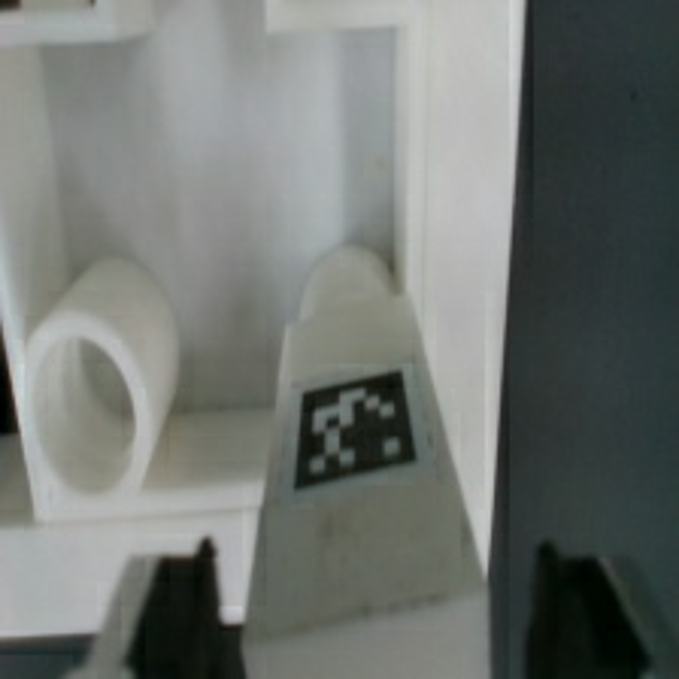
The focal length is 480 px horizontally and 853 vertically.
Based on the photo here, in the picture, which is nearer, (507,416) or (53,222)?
(53,222)

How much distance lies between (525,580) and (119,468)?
0.135 meters

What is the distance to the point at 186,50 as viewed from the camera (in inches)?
5.02

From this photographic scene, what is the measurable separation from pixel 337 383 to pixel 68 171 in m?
0.089

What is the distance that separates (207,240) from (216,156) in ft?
0.047

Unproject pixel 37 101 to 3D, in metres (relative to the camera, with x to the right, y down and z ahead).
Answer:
(-0.080, -0.034, 0.125)

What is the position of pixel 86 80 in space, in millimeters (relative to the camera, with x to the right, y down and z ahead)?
(-69, -38, 128)

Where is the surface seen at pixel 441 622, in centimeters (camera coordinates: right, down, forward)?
(1.2, 2.0, 6.0)

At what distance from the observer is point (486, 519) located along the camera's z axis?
0.132m

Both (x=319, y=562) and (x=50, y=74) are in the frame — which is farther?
(x=50, y=74)

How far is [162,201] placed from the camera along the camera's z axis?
0.136m

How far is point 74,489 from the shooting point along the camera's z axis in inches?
4.93

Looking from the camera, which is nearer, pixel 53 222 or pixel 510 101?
pixel 510 101

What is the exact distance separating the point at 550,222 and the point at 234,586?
0.360 feet

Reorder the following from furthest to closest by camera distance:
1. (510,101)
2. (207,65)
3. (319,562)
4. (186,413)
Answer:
(186,413) → (207,65) → (510,101) → (319,562)

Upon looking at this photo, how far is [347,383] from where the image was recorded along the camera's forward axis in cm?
9.6

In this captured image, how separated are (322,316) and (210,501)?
0.044 m

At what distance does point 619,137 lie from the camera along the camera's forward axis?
0.456ft

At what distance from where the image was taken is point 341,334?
4.25 inches

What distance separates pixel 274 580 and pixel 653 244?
13.5 centimetres

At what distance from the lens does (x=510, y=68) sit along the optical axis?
0.106 metres

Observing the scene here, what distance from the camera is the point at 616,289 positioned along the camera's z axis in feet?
0.488

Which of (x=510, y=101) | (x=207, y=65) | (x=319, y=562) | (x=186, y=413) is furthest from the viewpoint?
(x=186, y=413)
